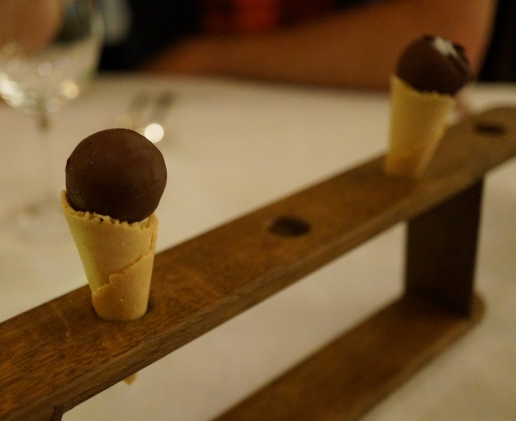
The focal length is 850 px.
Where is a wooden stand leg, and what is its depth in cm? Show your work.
Position in the image: (445, 251)
Edges: (436, 303), (456, 195)
Apparent size = √((456 - 436)² + (303 - 195)²) = 110 px
True size ≈ 5.4 cm
Distance = focal length × true size / apparent size = 850 × 5.4 / 110 = 41.7 cm
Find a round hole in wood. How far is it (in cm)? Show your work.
Position in the image: (289, 227)
Edges: (270, 226), (310, 227)
Apparent size = √((310 - 270)² + (227 - 226)²) = 40 px
True size ≈ 1.6 cm
Distance = focal length × true size / apparent size = 850 × 1.6 / 40 = 34.0 cm
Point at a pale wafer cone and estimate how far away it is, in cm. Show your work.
Position in the image: (114, 260)
Edges: (65, 192), (137, 317)
Apparent size = √((137 - 65)² + (317 - 192)²) = 144 px
True size ≈ 4.8 cm
Distance = focal length × true size / apparent size = 850 × 4.8 / 144 = 28.3 cm
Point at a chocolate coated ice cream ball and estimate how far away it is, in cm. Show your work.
Position in the image: (115, 175)
Edges: (65, 170), (166, 180)
Apparent size = √((166 - 65)² + (180 - 170)²) = 101 px
True size ≈ 3.1 cm
Distance = focal length × true size / apparent size = 850 × 3.1 / 101 = 26.1 cm
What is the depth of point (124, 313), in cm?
28.7
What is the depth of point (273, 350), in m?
0.390
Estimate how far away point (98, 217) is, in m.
0.264
